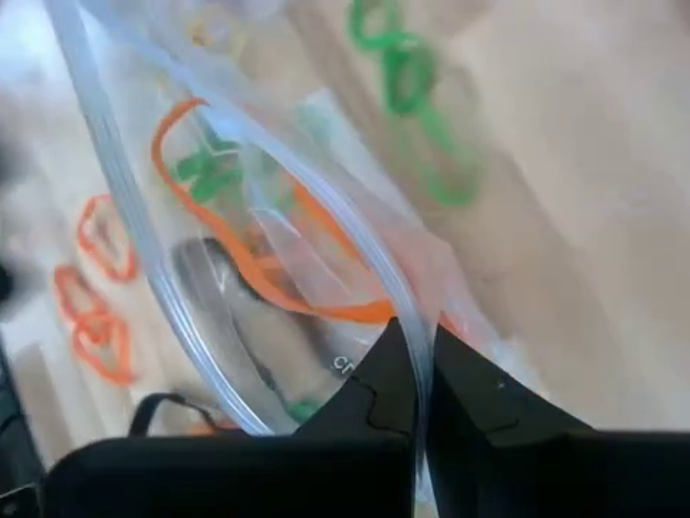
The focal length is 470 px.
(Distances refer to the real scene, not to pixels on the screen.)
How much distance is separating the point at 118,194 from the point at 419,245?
23.5 cm

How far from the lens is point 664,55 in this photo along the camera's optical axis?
0.173 metres

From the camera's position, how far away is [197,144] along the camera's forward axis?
0.308 meters

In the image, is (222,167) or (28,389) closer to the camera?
(222,167)

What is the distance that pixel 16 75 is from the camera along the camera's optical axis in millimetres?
410

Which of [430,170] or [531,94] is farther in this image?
[430,170]

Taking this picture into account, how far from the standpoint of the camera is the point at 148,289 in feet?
1.094

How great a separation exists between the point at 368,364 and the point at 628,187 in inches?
6.22

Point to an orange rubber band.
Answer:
(253, 274)

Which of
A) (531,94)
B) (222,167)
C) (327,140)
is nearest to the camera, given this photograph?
(531,94)

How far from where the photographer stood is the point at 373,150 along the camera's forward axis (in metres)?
0.240

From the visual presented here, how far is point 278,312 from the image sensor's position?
275mm

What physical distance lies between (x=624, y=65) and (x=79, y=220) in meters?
0.373

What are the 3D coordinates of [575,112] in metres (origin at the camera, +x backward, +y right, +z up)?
(-0.191, 0.098, 0.062)

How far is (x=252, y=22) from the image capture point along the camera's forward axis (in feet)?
0.909

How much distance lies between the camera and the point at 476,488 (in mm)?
63

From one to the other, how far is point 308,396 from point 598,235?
172 millimetres

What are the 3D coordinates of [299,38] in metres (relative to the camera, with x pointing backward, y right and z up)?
(-0.261, -0.025, 0.123)
